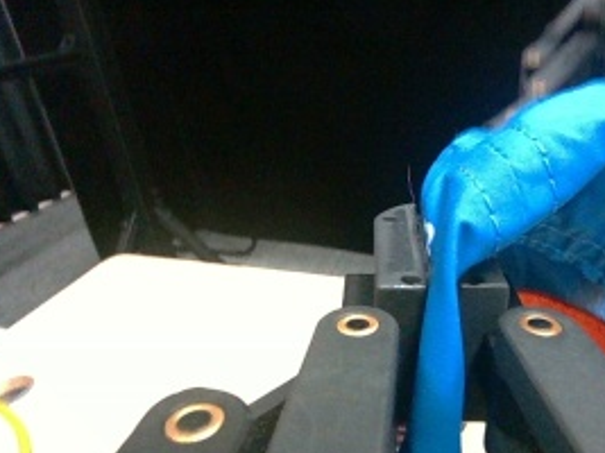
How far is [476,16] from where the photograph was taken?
3.855 ft

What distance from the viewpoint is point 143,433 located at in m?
0.06

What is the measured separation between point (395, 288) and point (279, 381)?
1.354ft

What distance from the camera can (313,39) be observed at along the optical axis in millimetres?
1388

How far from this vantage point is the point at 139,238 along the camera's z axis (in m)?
1.69

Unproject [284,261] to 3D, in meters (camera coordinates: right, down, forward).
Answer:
(-0.060, 0.128, 1.809)

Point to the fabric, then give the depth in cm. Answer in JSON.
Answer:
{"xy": [597, 207], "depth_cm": 10.2}

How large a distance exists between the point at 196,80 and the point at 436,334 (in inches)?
65.01

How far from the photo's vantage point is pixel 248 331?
1.775 feet

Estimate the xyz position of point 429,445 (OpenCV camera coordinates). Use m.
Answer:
(0.019, 0.034, 0.073)

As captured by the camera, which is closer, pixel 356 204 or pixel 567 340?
pixel 567 340

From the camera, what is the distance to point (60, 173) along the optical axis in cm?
249.5

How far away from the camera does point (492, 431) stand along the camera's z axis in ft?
0.24

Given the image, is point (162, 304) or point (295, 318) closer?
point (295, 318)

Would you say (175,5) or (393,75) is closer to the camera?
(393,75)

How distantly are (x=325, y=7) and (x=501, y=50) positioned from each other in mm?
486

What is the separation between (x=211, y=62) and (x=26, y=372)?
1.22m

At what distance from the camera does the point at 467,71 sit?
1241 mm
